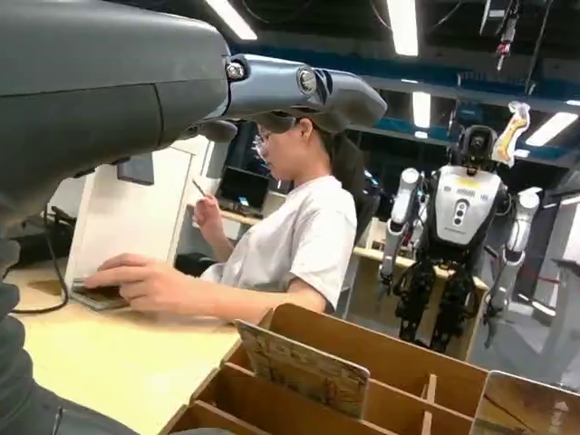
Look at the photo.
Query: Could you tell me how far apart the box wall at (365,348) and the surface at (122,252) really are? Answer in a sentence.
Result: I get 1.4 feet.
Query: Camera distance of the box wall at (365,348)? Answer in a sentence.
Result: The camera is 0.7 feet from the box wall at (365,348).
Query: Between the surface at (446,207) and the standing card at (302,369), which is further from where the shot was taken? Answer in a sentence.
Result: The farther one is the surface at (446,207).
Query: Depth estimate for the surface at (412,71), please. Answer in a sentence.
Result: I'd estimate 10.7 feet.
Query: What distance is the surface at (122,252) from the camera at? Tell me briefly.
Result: Approximately 1.8 feet.
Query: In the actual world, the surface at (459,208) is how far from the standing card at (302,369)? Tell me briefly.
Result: About 5.8 feet.
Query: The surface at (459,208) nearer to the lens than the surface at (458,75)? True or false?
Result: true
